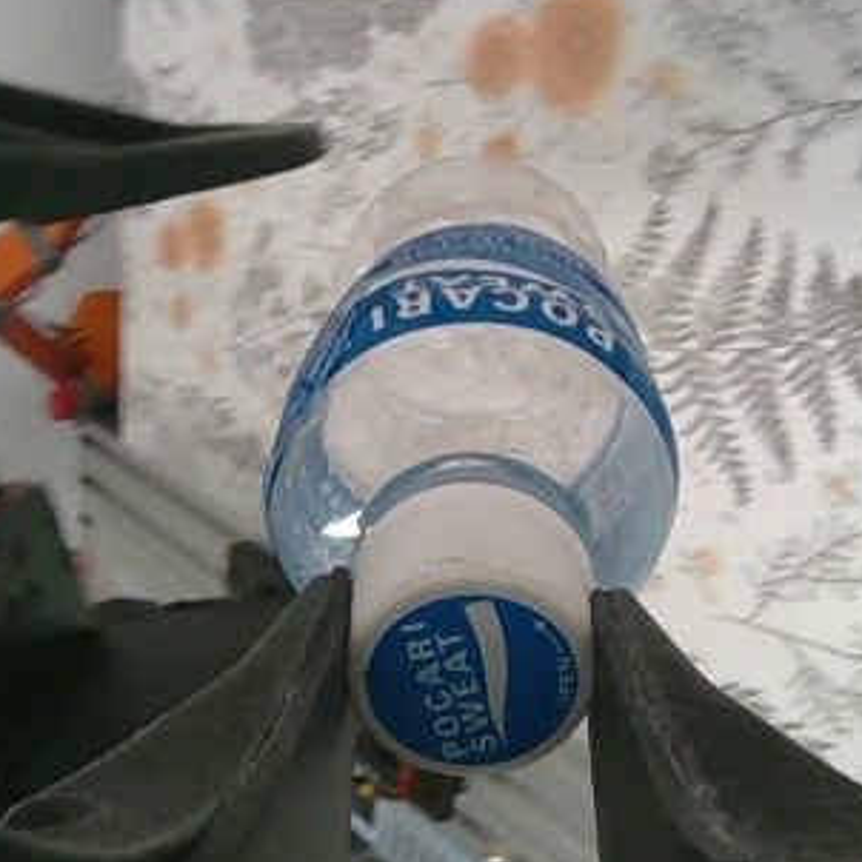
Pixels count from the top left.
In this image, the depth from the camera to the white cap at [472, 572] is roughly 12.2 centimetres.
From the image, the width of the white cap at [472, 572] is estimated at 2.7 centimetres.
